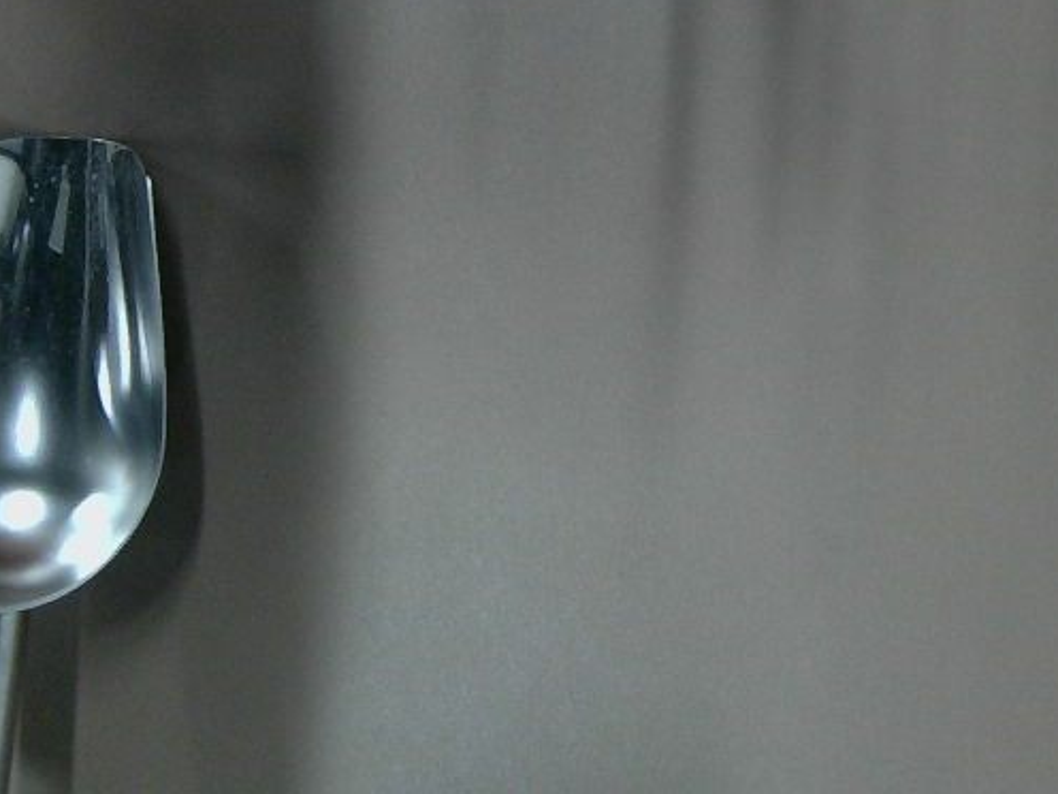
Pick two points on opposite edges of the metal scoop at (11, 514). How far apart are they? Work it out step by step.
True span ≈ 17.9 cm
Opposite edges: (11, 139), (11, 720)
Span in the image = 720 − 139 = 581 px
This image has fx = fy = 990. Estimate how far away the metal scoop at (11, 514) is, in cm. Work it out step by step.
Depth = focal length × true span ÷ span in the image = 990 × 17.9 ÷ 581 = 30.5 cm
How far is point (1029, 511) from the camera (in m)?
0.341
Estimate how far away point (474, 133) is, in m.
0.332
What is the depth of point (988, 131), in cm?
33.5
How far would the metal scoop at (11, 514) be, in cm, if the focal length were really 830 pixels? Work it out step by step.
Depth = focal length × true span ÷ span in the image = 830 × 17.9 ÷ 581 = 25.6 cm
